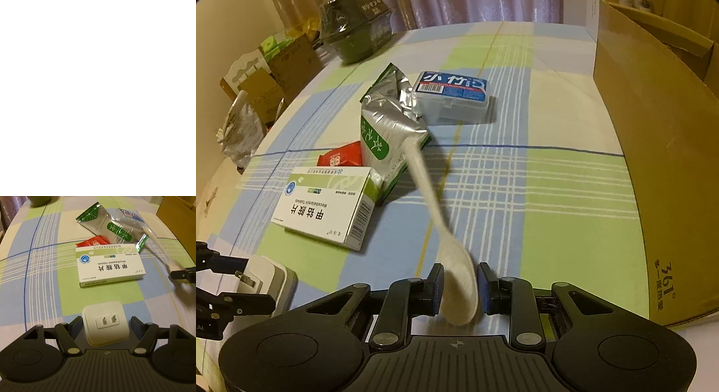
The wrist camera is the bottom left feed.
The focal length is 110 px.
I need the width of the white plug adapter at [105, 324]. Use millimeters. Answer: Close to 55mm.
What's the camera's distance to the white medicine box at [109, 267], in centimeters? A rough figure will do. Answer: Looks like 19cm.
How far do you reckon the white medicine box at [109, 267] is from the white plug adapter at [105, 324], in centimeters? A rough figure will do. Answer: It comes to 10cm.
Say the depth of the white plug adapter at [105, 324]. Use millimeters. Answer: 139mm, roughly.
